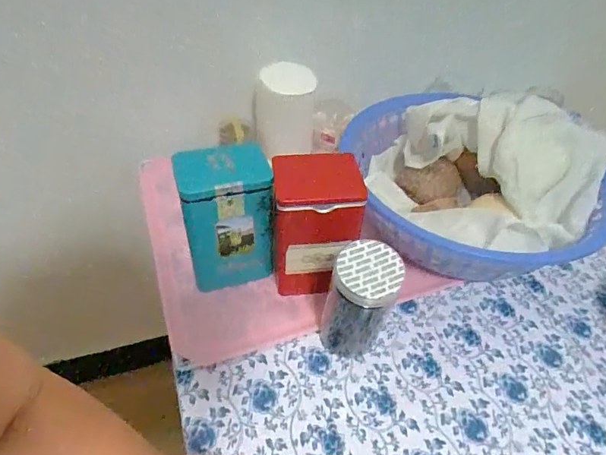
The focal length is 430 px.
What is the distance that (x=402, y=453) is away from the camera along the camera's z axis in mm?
362

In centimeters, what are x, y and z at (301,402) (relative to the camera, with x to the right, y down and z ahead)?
(-0.1, 15.9, 39.1)

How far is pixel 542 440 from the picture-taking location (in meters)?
0.374

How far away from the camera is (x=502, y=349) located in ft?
1.433

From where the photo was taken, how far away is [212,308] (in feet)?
1.519

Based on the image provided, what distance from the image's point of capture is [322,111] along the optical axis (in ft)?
2.150

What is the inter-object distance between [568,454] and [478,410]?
0.079 metres

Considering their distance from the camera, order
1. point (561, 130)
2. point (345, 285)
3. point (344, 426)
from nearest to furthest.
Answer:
point (345, 285), point (344, 426), point (561, 130)

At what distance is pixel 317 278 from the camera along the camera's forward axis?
46.6cm

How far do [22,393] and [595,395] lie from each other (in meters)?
0.480

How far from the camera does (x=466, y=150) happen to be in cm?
55.0

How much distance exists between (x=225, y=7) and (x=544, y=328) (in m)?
0.474

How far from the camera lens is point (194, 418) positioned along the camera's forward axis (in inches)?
14.82

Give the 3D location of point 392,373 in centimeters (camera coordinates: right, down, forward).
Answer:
(8.7, 14.1, 41.2)

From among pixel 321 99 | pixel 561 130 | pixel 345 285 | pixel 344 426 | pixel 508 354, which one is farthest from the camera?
pixel 321 99

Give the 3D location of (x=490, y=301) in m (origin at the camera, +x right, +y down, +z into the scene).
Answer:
(0.213, 0.084, 0.477)

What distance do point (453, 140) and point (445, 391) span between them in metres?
0.310

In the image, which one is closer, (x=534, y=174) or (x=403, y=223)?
(x=403, y=223)

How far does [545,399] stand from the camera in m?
0.401

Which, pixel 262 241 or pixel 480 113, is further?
pixel 480 113

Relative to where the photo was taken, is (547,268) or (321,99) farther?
(321,99)

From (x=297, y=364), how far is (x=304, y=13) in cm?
34.6

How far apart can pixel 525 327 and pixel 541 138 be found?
228 millimetres
